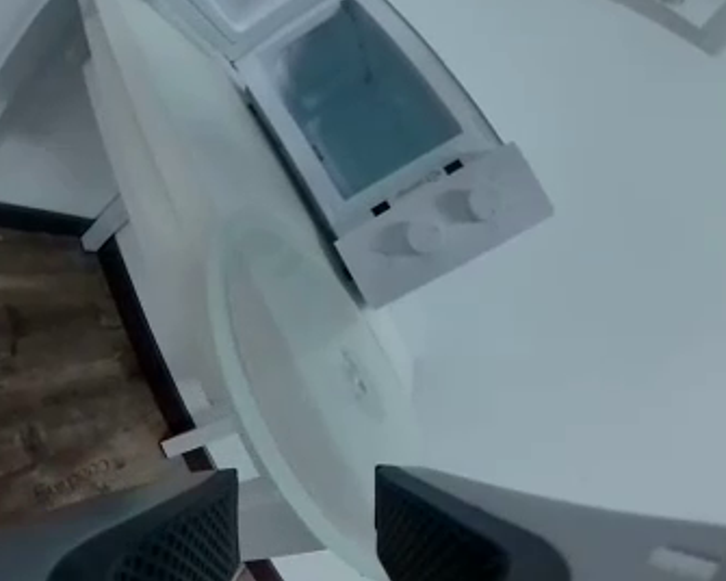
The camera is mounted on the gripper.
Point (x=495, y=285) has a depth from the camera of 0.705 meters.
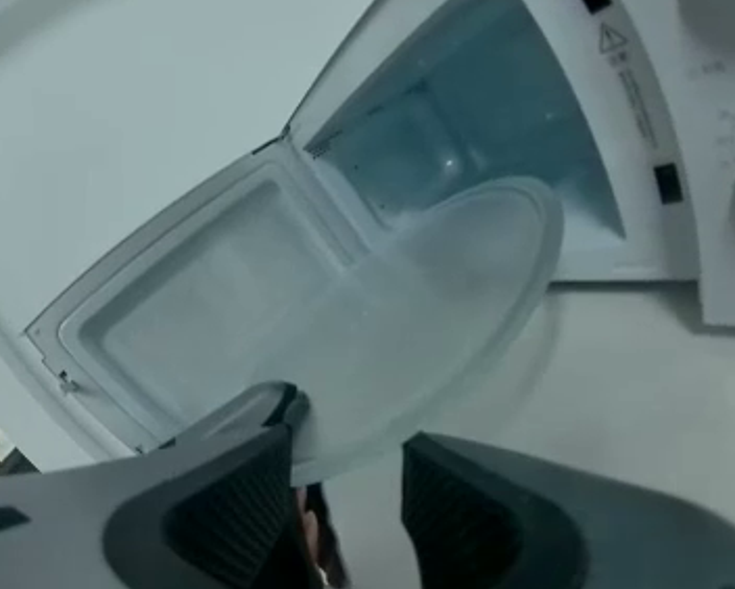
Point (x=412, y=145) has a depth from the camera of 0.442 meters.
